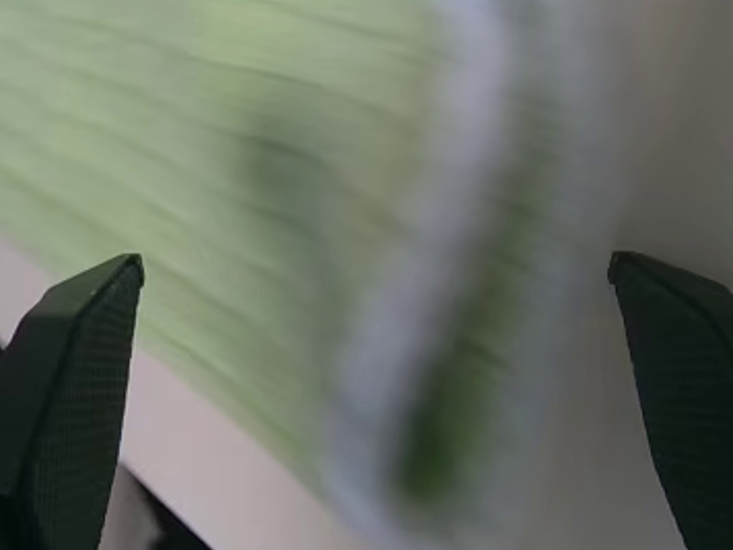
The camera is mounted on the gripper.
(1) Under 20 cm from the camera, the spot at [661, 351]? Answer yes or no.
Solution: yes
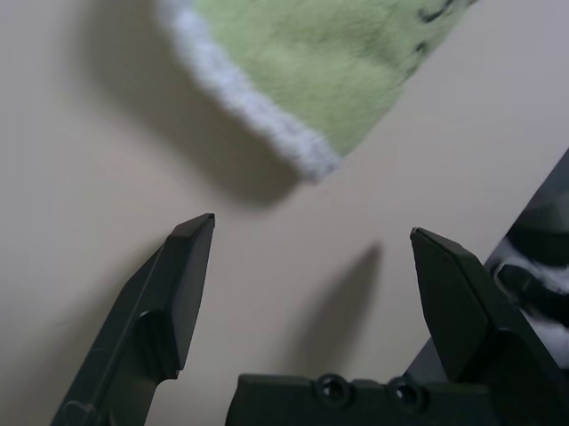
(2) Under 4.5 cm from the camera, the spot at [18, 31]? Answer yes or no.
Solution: no
